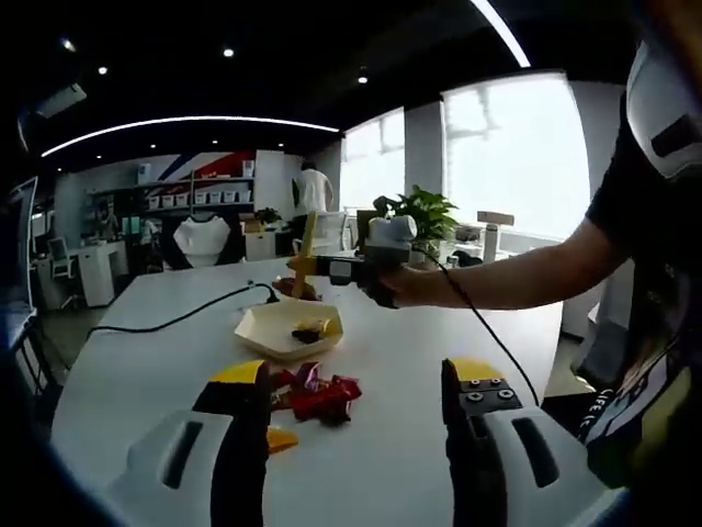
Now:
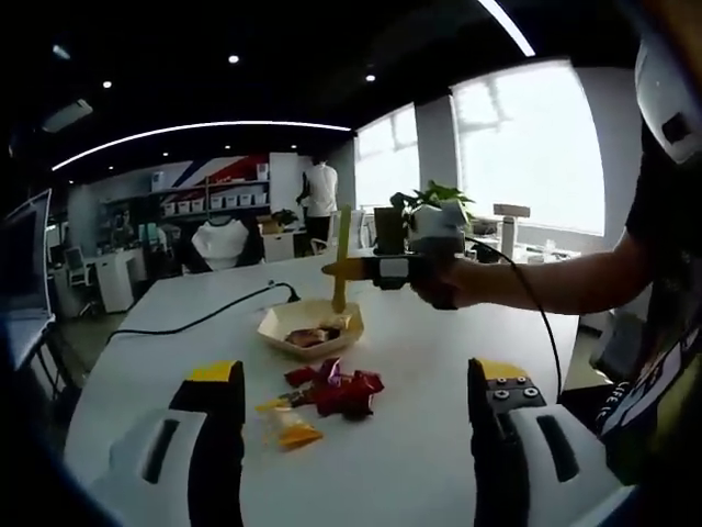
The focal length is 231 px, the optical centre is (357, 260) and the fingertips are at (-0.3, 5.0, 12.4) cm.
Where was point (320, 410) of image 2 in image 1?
[297, 415]
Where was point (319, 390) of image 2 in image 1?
[296, 394]
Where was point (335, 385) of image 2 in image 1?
[312, 390]
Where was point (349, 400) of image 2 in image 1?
[326, 405]
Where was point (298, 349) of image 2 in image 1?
[276, 352]
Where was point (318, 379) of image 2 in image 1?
[295, 383]
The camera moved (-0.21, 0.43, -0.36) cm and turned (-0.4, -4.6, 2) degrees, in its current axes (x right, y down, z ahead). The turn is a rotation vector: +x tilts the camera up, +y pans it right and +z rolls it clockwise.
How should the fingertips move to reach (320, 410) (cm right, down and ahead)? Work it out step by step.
Match in image 1: (297, 415)
Lens distortion: too large to triangulate
Depth ≈ 23.0 cm
Right of the camera ≈ -4.4 cm
Down from the camera ≈ 17.7 cm
From the fingertips = (right, down, depth) - fingertips = (-4.4, 17.7, 23.0) - (-0.3, 5.0, 12.4) = (-4.1, 12.7, 10.6) cm
Between the fingers? no
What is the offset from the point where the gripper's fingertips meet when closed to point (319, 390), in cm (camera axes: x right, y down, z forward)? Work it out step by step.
Match in image 1: (296, 394)
Lens distortion: too large to triangulate
Depth ≈ 26.0 cm
Right of the camera ≈ -4.8 cm
Down from the camera ≈ 16.6 cm
From the fingertips = (right, down, depth) - fingertips = (-4.8, 16.6, 26.0) - (-0.3, 5.0, 12.4) = (-4.5, 11.6, 13.6) cm
Between the fingers? no
